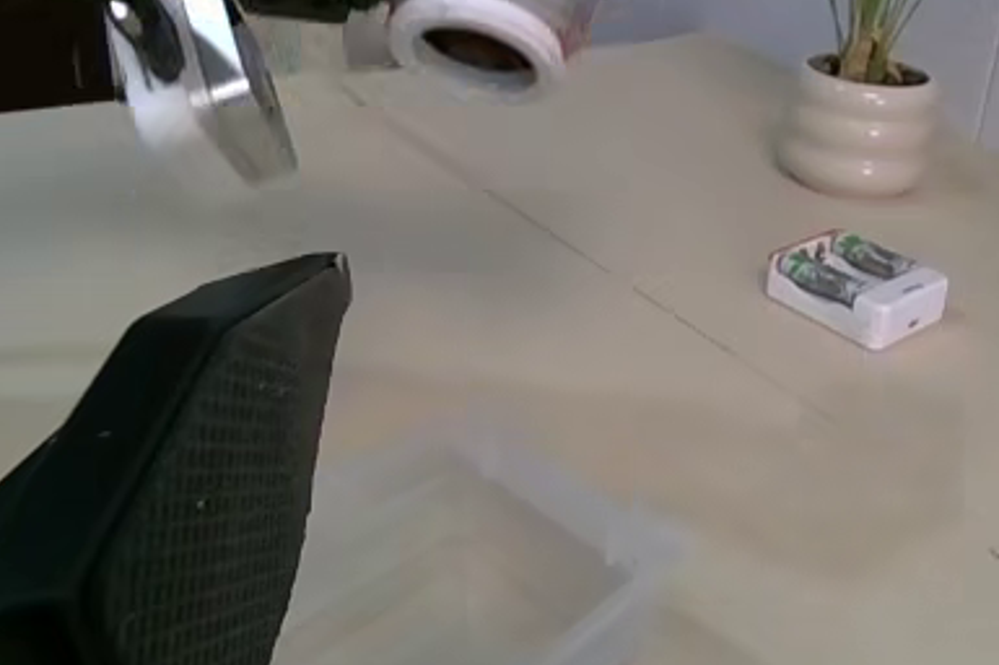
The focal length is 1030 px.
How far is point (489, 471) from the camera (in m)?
0.358
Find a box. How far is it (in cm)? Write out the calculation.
Pixel: (873, 294)
Edges: (783, 250), (932, 324)
Size in the image = sqrt((932 - 783)^2 + (324 - 250)^2) = 166 px
Real size: about 8.2 cm
Depth = focal length * real size / size in the image = 1030 * 8.2 / 166 = 50.9 cm
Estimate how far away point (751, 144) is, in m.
0.737
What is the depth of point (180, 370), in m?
0.071
